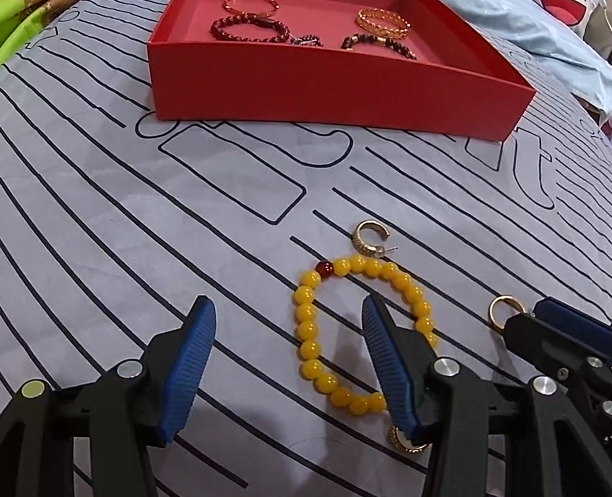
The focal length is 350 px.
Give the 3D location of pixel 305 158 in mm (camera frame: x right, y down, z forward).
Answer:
(0, -46, 175)

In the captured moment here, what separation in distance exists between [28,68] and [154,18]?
0.12 meters

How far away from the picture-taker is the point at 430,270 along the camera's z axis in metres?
0.15

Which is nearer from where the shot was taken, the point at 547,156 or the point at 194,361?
the point at 194,361

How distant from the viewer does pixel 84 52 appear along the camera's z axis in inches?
7.76

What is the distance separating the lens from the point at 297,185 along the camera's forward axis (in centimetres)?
16.5

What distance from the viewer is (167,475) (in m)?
0.09

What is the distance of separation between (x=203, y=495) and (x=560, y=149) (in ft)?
1.14

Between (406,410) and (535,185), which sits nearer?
(406,410)

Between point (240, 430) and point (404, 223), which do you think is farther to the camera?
point (404, 223)

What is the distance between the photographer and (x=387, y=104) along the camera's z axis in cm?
18.1

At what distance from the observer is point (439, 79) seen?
16.7 cm

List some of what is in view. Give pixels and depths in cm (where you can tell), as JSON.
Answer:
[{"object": "red box", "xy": [332, 98], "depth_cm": 17.4}, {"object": "gold hoop earring", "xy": [369, 239]}, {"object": "yellow bead bracelet", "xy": [305, 335]}]

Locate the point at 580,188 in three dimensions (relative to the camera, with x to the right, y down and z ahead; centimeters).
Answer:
(22.7, -4.1, 21.8)

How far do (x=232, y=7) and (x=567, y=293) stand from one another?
1.173 ft

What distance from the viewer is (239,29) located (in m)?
0.24

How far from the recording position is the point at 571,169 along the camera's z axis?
0.23 meters

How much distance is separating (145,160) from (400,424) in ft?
0.51
